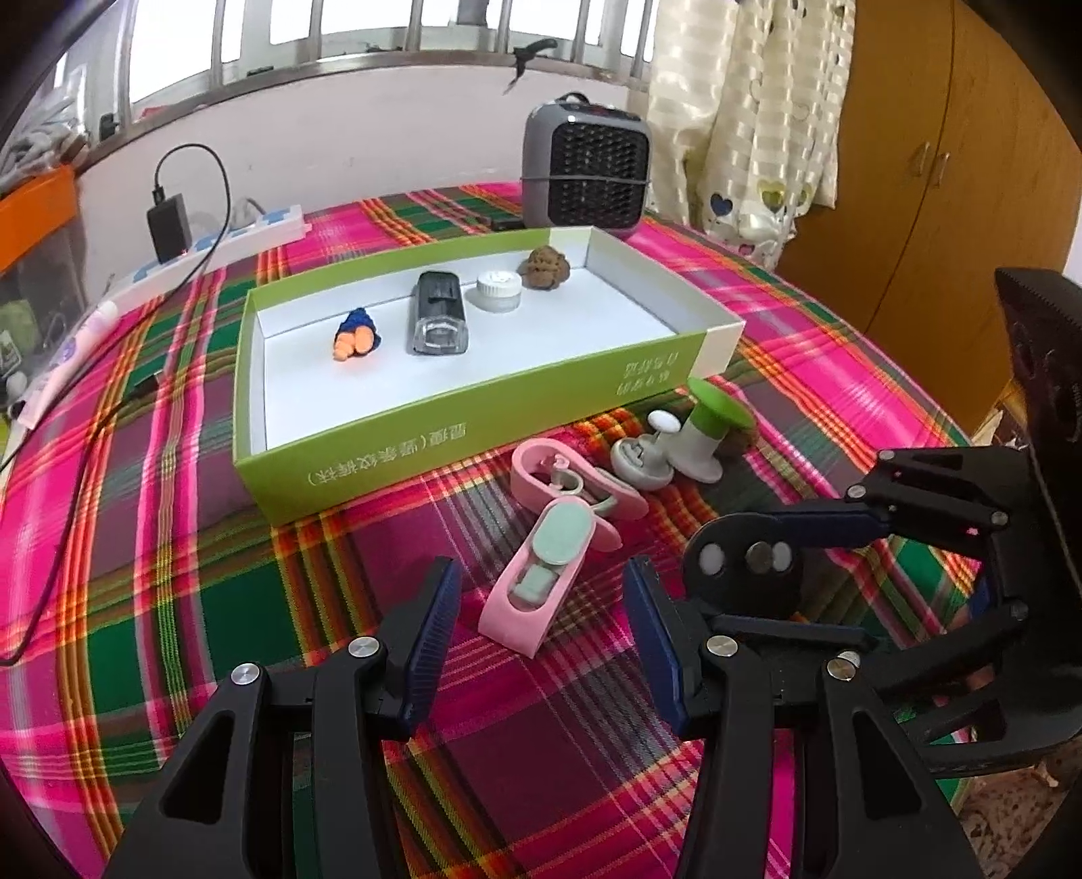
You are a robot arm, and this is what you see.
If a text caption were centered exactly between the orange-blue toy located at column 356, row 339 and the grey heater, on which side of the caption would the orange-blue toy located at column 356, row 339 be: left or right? Left
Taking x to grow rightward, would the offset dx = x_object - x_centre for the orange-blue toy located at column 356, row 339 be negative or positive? Negative
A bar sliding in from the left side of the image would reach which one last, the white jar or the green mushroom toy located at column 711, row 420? The green mushroom toy
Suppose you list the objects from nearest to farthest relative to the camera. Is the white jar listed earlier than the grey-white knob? No
